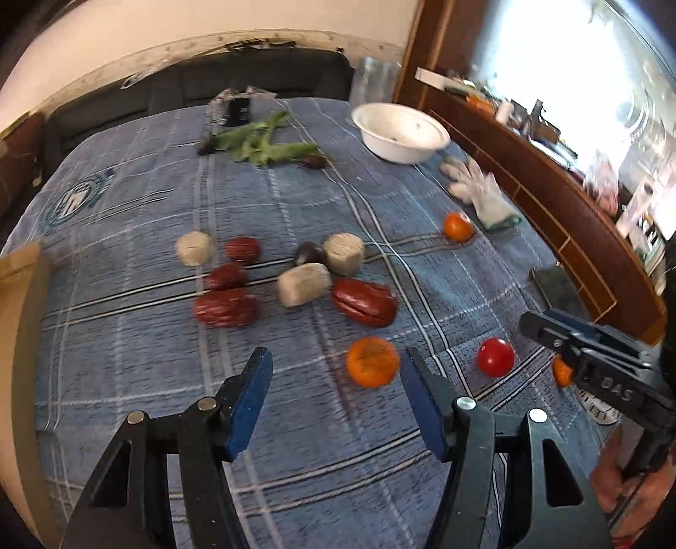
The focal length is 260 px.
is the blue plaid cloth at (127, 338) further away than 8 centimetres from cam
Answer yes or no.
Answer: Yes
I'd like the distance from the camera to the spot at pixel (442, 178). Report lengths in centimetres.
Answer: 35.3 centimetres
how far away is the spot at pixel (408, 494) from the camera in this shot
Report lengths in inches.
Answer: 4.5 inches
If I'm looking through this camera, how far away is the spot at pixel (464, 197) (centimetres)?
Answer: 31.0 centimetres
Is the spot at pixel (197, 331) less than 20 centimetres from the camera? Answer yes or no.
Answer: Yes
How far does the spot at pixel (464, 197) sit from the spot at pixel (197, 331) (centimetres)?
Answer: 34.2 centimetres
